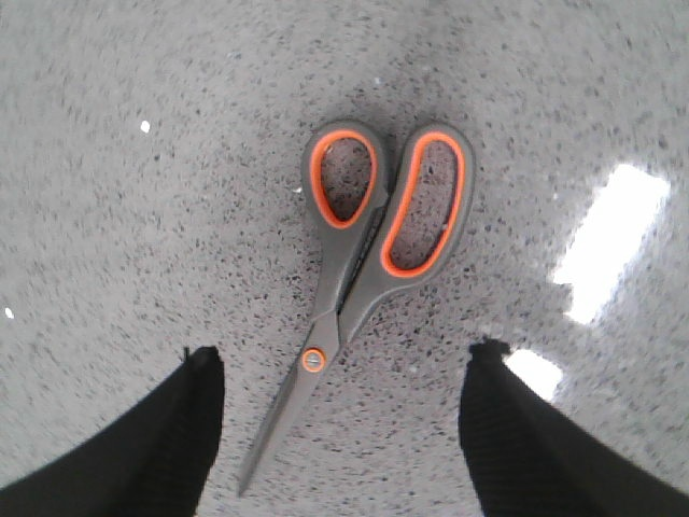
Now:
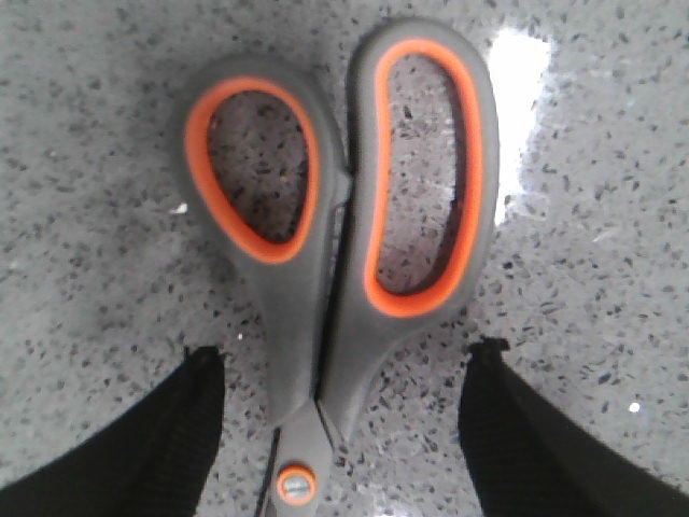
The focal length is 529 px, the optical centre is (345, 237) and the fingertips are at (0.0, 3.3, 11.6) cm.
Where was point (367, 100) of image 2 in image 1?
[409, 156]
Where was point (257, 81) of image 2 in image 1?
[356, 134]
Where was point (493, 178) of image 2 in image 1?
[463, 216]
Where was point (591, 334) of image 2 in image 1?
[507, 324]
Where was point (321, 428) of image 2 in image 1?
[336, 331]
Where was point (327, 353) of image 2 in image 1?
[351, 289]
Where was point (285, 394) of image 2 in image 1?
[322, 304]
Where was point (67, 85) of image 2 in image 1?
[263, 113]
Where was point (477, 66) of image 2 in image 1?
[469, 155]
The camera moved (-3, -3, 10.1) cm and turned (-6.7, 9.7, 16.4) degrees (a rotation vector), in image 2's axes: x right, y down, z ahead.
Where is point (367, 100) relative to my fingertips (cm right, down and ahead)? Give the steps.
In image 1: (409, 156)
Lens distortion: small
Without the rotation = (409, 156) rotated by (6.7, -9.7, -16.4) degrees = (286, 90)
Disparity in x = 286 − 367 = -81 px
Pixels from centre = 286 − 345 = -59 px
Depth = (focal length × move right − pixels from centre × move ahead) ÷ disparity = (529 × (-3) − (-59) × 10.1) ÷ (-81) = (-1587 − (-595.9)) ÷ (-81) = -991.1 ÷ (-81) = 12.2 cm
Right of the camera = (x − centre x) × depth ÷ focal length = (367 − 345) × 12.2 ÷ 529 = 0.5 cm
Down from the camera = (y − centre y) × depth ÷ focal length = (100 − 237) × 12.2 ÷ 529 = -3.2 cm
From the fingertips = (right, down, depth) − fingertips = (0.5, -3.2, 12.2) − (0.0, 3.3, 11.6) = (0.5, -6.5, 0.6) cm
If I closed now, would that point be between the fingertips? no
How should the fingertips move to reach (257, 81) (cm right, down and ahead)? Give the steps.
In image 1: (356, 134)
Lens distortion: small
Without the rotation = (356, 134) rotated by (6.7, -9.7, -16.4) degrees = (226, 81)
Disparity in x = 226 − 257 = -31 px
Pixels from centre = 226 − 345 = -119 px
Depth = (focal length × move right − pixels from centre × move ahead) ÷ disparity = (529 × (-3) − (-119) × 10.1) ÷ (-31) = (-1587 − (-1201.9)) ÷ (-31) = -385.1 ÷ (-31) = 12.4 cm
Right of the camera = (x − centre x) × depth ÷ focal length = (257 − 345) × 12.4 ÷ 529 = -2.1 cm
Down from the camera = (y − centre y) × depth ÷ focal length = (81 − 237) × 12.4 ÷ 529 = -3.7 cm
From the fingertips = (right, down, depth) − fingertips = (-2.1, -3.7, 12.4) − (0.0, 3.3, 11.6) = (-2.1, -7.0, 0.8) cm
If I closed now, would that point be between the fingertips? no
